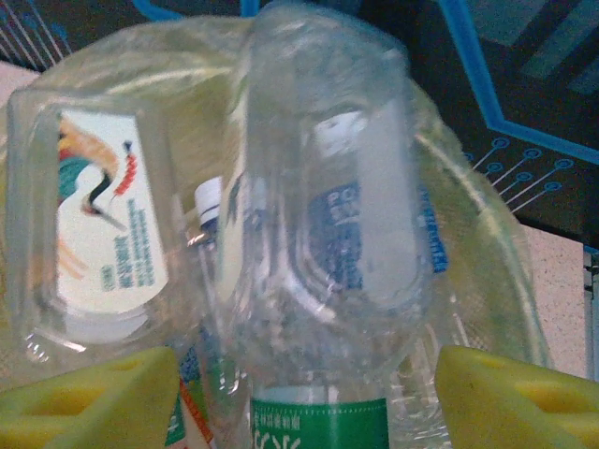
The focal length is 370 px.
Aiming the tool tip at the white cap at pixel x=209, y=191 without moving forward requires 4.3 cm to the left and 1.5 cm up.
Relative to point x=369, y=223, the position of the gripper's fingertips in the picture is lower.
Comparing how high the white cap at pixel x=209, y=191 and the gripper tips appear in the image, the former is higher.
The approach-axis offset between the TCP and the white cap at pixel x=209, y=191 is 8.5 cm.
